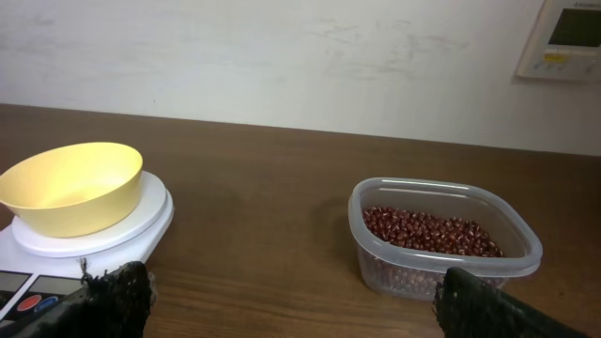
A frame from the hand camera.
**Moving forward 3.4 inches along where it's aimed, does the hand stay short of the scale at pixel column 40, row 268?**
Yes.

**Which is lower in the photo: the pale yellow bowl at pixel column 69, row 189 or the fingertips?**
The fingertips.

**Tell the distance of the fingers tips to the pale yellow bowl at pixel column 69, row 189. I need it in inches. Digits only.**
14

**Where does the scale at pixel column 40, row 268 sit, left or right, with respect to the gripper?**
left

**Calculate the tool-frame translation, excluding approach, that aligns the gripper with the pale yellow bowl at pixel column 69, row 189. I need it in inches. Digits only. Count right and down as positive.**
(-10, 3)

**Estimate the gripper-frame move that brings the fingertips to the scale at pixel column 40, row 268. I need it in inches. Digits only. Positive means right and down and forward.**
(-9, 5, 5)

